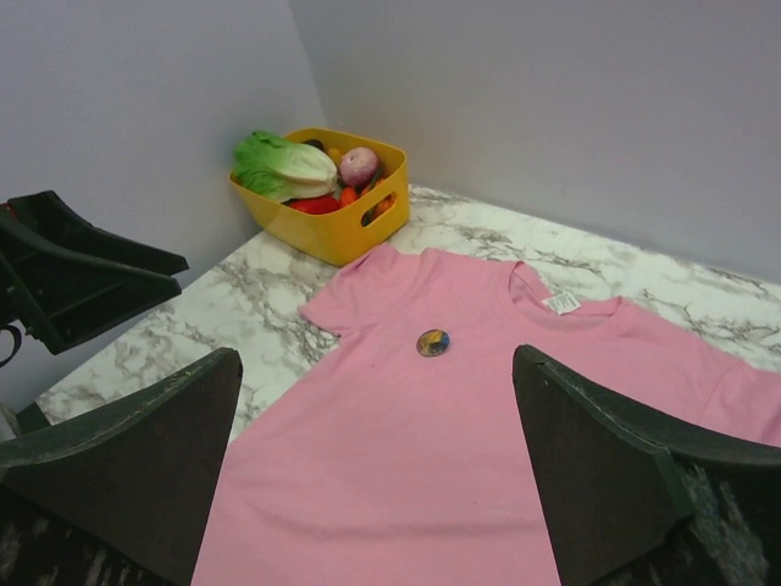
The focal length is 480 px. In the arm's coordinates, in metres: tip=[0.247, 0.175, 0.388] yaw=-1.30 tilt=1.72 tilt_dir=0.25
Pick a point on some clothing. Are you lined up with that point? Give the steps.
Clothing: at (386, 473)
Where the gripper would land if lowered vertically: below the image
Gap right in the image ~ -0.070 m
Gap up in the image ~ 0.163 m
Image right, in the arm's axes = (cos(yaw), sin(yaw)) = (cos(-1.30), sin(-1.30)) = (0.267, -0.964)
Image up, in the arm's axes = (-sin(yaw), cos(yaw)) = (0.964, 0.267)
Move = gap right * image right + gap up * image up = -0.070 * (0.267, -0.964) + 0.163 * (0.964, 0.267) = (0.138, 0.111) m
Goal = tip + move = (0.247, 0.175) + (0.138, 0.111) = (0.385, 0.286) m
Distance to move = sqrt(0.138**2 + 0.111**2) = 0.177 m
Lined up (within 0.02 m)? 0.177 >= 0.02, so no
